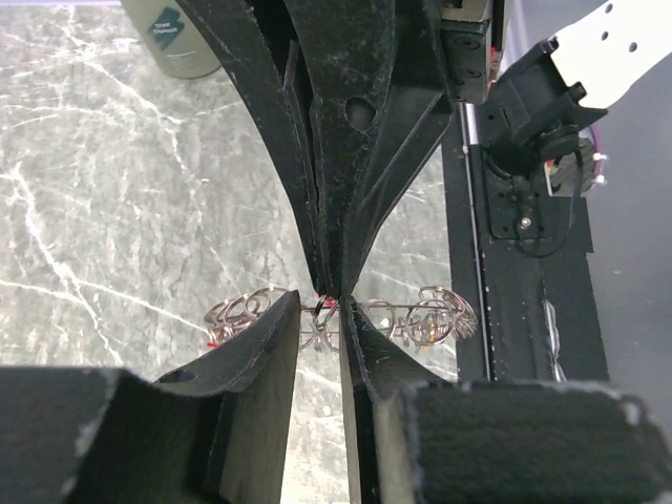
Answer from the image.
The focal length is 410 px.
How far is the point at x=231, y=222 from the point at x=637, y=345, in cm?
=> Approx. 45.3 centimetres
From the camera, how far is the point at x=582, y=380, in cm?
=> Approx. 41.8 centimetres
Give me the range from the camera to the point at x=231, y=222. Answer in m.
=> Approx. 0.465 metres
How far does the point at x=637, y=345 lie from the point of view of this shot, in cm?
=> Approx. 42.2 centimetres
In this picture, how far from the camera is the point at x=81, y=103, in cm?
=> Approx. 50.9 centimetres
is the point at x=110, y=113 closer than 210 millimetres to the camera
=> Nope
